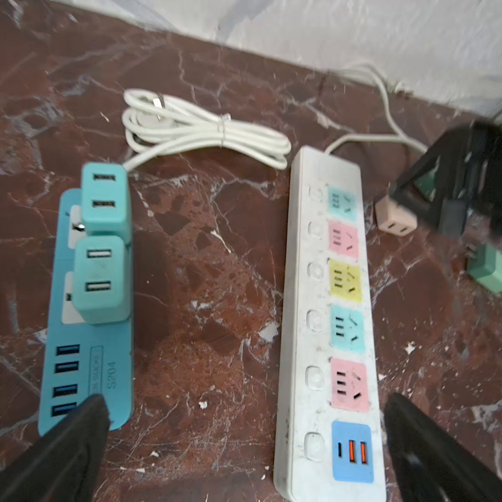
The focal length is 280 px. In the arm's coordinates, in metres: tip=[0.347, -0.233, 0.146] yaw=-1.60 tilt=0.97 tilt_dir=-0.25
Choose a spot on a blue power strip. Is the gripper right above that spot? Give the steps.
Blue power strip: pixel (90, 351)
Where the gripper would land: (187, 408)
Gap right in the image ≈ -0.068 m
Gap up in the image ≈ 0.031 m
Image right, in the arm's axes = (cos(yaw), sin(yaw)) = (cos(-1.60), sin(-1.60)) = (-0.029, -1.000)
Image up, in the arm's axes = (-sin(yaw), cos(yaw)) = (1.000, -0.029)
Move = gap right × image right + gap up × image up = -0.068 × (-0.029, -1.000) + 0.031 × (1.000, -0.029) = (0.033, 0.067) m
Target = tip + move = (0.347, -0.233) + (0.033, 0.067) = (0.380, -0.166) m
Length of the move = √(0.033² + 0.067²) = 0.075 m
Lined up (within 0.02 m)? 0.075 ≥ 0.02, so no
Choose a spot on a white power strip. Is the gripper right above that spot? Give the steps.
White power strip: pixel (329, 450)
Where the gripper would land: (187, 408)
Gap right in the image ≈ 0.102 m
Gap up in the image ≈ -0.027 m
Image right, in the arm's axes = (cos(yaw), sin(yaw)) = (cos(-1.60), sin(-1.60)) = (-0.029, -1.000)
Image up, in the arm's axes = (-sin(yaw), cos(yaw)) = (1.000, -0.029)
Move = gap right × image right + gap up × image up = 0.102 × (-0.029, -1.000) + (-0.027) × (1.000, -0.029) = (-0.030, -0.101) m
Target = tip + move = (0.347, -0.233) + (-0.030, -0.101) = (0.317, -0.334) m
Length of the move = √((-0.030)² + (-0.101)²) = 0.105 m
Lined up (within 0.02 m)? 0.105 ≥ 0.02, so no
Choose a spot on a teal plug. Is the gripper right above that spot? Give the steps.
Teal plug: pixel (491, 269)
Where the gripper would land: (187, 408)
Gap right in the image ≈ 0.356 m
Gap up in the image ≈ 0.136 m
Image right, in the arm's axes = (cos(yaw), sin(yaw)) = (cos(-1.60), sin(-1.60)) = (-0.029, -1.000)
Image up, in the arm's axes = (-sin(yaw), cos(yaw)) = (1.000, -0.029)
Move = gap right × image right + gap up × image up = 0.356 × (-0.029, -1.000) + 0.136 × (1.000, -0.029) = (0.126, -0.360) m
Target = tip + move = (0.347, -0.233) + (0.126, -0.360) = (0.473, -0.593) m
Length of the move = √(0.126² + (-0.360)²) = 0.381 m
Lined up (within 0.02 m)? 0.381 ≥ 0.02, so no
